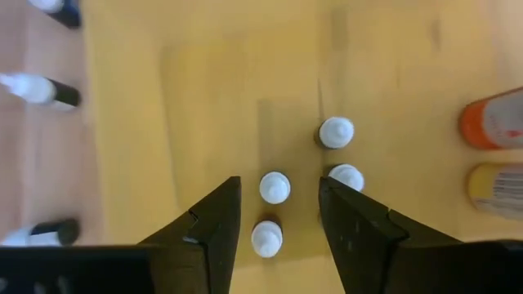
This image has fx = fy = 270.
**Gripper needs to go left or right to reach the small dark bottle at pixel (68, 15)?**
left

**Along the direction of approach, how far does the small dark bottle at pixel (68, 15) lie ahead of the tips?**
about 4.5 in

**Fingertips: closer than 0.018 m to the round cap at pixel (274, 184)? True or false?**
false

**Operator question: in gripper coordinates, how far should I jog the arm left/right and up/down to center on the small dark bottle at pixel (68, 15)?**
left 5.9 in and up 3.0 in

